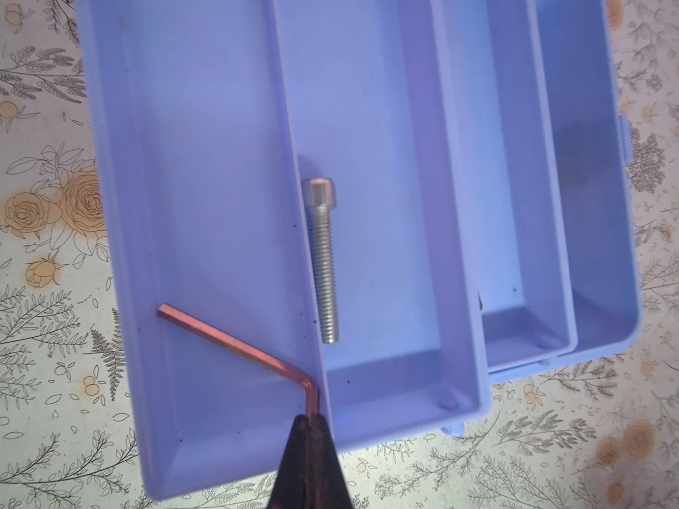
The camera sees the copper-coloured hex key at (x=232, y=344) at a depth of 0.104 metres.
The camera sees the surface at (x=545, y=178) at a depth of 0.170 metres.
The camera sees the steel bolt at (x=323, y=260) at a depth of 0.110 metres.
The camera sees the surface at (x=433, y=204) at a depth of 0.126 metres.
